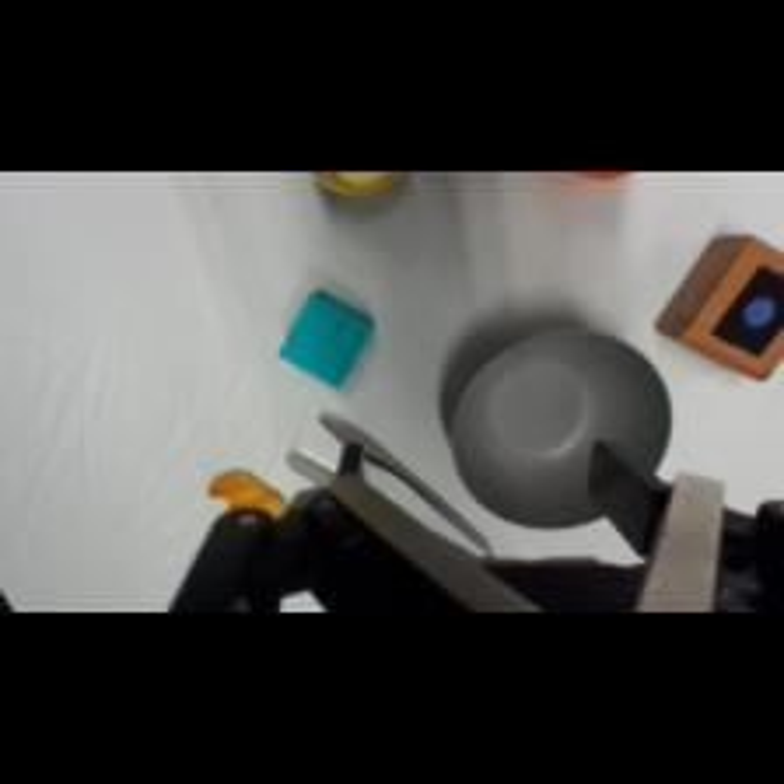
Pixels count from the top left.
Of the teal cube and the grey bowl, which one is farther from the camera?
grey bowl

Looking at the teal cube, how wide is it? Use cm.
5.4

